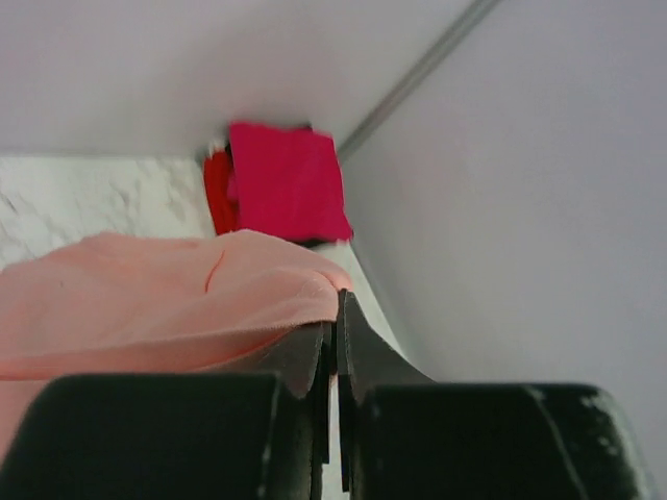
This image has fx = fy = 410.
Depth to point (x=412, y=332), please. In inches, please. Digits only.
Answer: 36.6
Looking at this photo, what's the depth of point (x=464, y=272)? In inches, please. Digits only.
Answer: 32.5
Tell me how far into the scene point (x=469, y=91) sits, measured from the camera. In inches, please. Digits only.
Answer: 30.3
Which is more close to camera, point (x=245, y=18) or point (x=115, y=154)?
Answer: point (x=245, y=18)
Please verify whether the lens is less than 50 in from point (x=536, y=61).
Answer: yes
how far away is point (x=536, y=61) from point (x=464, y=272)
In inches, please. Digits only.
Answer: 15.7
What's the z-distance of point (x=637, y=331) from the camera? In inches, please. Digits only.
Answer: 25.0
